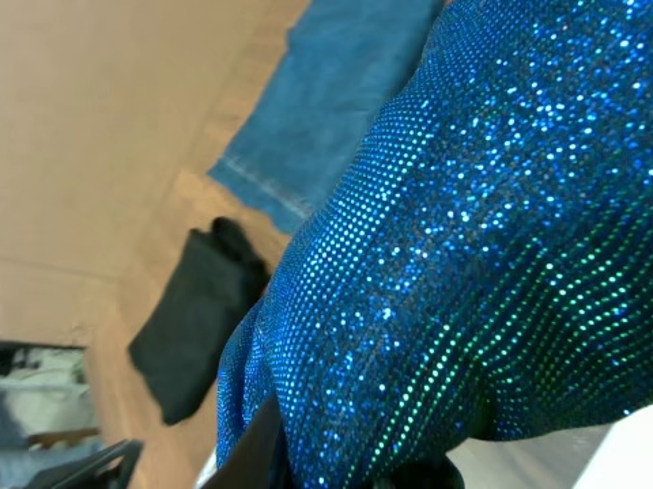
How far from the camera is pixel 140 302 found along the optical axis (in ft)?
2.48

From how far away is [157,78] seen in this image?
0.73m

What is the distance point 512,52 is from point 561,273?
0.130 ft

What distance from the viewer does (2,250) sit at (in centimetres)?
73.1

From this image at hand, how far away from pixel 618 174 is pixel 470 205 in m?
0.02

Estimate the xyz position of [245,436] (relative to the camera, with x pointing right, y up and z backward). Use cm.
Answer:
(-1.2, -2.9, -6.7)

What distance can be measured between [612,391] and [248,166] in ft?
1.73

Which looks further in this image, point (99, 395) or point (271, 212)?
point (99, 395)

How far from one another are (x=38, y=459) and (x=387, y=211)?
2201 mm

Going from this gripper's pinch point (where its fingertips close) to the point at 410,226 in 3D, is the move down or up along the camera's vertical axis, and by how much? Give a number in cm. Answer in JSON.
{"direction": "up", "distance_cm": 3.8}

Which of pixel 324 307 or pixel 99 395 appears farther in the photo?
pixel 99 395

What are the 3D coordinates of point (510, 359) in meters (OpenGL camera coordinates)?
(0.031, -0.019, -0.074)

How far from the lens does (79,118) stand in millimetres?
699

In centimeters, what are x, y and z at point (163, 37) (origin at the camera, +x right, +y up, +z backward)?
(-26.1, 33.4, -70.6)

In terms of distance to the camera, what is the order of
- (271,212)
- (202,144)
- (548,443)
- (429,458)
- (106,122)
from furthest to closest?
(202,144) → (106,122) → (271,212) → (548,443) → (429,458)

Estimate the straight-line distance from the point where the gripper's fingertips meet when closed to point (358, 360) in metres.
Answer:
0.03

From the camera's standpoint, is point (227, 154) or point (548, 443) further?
point (227, 154)

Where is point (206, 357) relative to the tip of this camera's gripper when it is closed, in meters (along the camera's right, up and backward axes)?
(-0.145, -0.102, -0.437)

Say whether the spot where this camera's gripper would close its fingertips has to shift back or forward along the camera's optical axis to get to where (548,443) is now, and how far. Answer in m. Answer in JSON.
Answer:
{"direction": "forward", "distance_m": 0.199}

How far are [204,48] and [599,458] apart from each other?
0.76 meters

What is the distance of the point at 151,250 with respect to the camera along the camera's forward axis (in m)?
0.79

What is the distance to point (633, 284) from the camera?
7.1 centimetres

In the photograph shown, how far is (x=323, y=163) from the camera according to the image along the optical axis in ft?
1.49

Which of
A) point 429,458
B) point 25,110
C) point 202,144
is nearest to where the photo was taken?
point 429,458

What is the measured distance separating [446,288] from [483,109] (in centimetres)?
3.2

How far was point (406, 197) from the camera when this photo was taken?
0.254 ft

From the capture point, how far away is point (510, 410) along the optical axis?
7.8 cm
